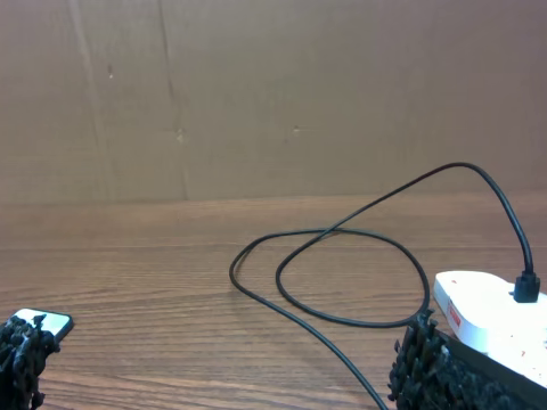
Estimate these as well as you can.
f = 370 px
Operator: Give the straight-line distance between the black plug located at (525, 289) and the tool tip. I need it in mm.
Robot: 289
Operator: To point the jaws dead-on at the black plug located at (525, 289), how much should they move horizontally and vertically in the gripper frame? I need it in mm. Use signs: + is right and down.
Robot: 224, 101
